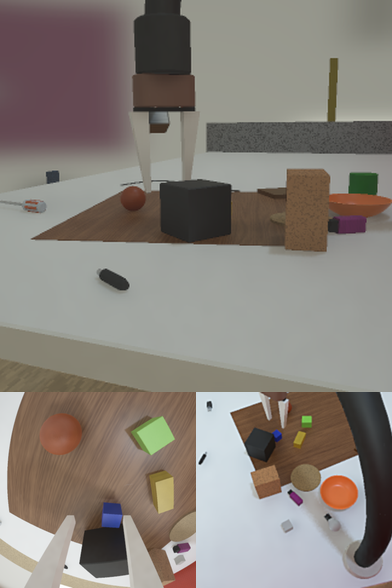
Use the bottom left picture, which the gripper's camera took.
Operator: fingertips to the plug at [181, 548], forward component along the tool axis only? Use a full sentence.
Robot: Counting only the direction the gripper points, the plug at [181, 548] is ahead of the jaw tips by 3.0 centimeters.
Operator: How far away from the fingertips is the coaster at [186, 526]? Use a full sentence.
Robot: From the fingertips, the distance to the coaster at [186, 526] comes to 18.2 centimeters.
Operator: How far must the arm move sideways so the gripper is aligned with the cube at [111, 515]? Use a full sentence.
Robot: Seen from the wrist camera, the cube at [111, 515] is offset from the fingertips by 1.4 centimeters to the right.
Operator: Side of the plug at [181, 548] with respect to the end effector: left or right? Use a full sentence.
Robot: The side of the gripper that the plug at [181, 548] is on is the right.
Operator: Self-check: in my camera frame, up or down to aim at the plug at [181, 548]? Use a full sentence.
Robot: In the wrist camera image, pointing straight at the plug at [181, 548] requires the gripper to move down.
